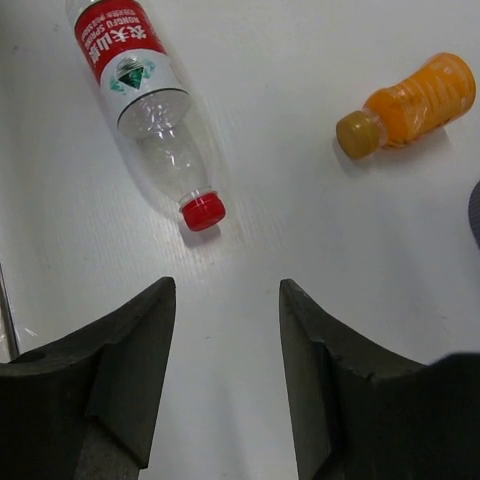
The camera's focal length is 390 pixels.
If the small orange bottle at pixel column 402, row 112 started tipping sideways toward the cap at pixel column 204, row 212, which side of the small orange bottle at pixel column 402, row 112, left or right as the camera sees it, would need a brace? left
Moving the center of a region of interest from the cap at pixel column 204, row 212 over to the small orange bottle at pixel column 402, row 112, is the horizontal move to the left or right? right
